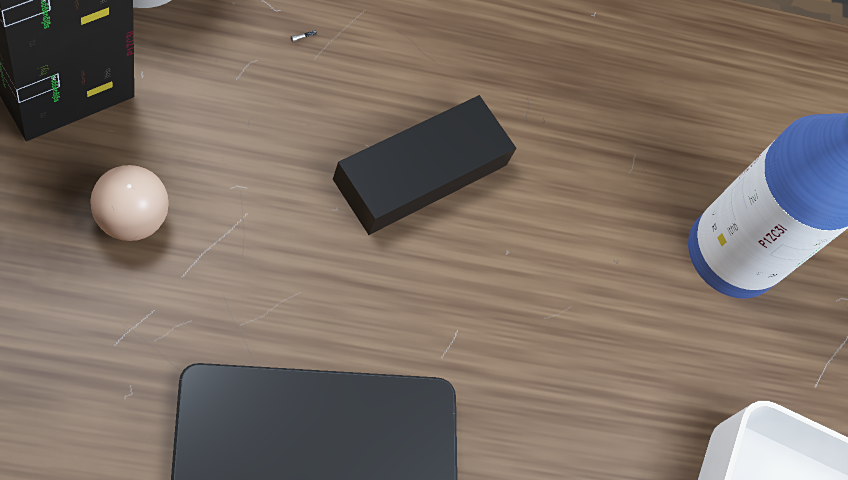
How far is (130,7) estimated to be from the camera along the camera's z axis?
2.100ft

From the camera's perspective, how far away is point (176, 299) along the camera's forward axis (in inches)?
26.79

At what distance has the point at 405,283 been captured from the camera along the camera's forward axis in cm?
71.4

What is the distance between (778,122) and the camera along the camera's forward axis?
32.36 inches

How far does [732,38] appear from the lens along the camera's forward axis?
844 millimetres

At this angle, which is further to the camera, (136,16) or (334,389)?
(136,16)

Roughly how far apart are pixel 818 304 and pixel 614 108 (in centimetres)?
18.3

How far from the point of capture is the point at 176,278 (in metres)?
0.69

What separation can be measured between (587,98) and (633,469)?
0.817 feet

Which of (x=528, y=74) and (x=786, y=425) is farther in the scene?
(x=528, y=74)

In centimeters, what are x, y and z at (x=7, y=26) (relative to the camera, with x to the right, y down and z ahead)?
(-20.7, -10.6, 59.3)

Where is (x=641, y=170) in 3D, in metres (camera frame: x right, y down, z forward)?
(0.142, -0.045, 0.782)

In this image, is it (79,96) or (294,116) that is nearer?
(79,96)

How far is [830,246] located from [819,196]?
0.521ft

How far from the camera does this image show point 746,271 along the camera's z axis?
28.54 inches

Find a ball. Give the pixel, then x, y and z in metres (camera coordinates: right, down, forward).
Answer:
(129, 203), at (-0.161, -0.020, 0.654)

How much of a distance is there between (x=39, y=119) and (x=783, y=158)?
41.9 centimetres

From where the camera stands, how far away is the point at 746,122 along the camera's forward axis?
81.6cm
